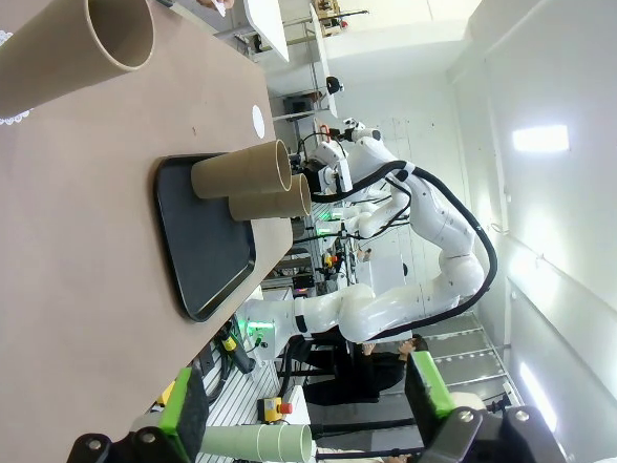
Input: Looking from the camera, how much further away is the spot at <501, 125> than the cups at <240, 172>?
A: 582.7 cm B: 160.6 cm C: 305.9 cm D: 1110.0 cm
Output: C
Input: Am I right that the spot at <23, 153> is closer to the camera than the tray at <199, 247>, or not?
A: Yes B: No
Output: A
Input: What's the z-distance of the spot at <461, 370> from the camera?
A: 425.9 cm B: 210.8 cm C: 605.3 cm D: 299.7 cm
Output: A
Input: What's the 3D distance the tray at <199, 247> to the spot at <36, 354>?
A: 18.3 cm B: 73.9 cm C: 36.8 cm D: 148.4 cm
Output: C
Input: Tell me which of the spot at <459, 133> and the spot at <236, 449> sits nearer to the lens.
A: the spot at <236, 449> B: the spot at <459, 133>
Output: A
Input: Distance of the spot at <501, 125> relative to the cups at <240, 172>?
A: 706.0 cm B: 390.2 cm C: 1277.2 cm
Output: B
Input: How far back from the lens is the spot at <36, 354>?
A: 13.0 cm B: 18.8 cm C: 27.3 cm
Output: C
